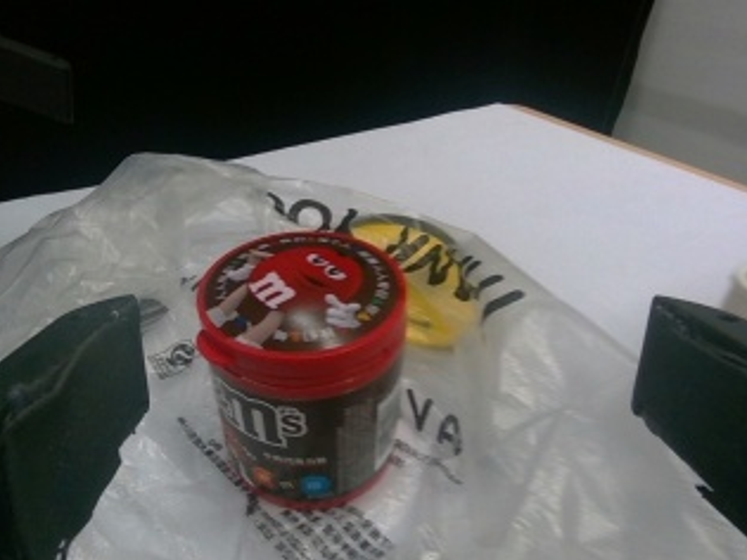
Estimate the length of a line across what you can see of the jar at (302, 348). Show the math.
Actual size ≈ 8.9 cm
Opposite edges: (302, 231), (302, 499)
Apparent size = 499 - 231 = 268 px
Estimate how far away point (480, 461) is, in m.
0.157
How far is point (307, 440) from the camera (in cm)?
15.2
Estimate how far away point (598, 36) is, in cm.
113.4
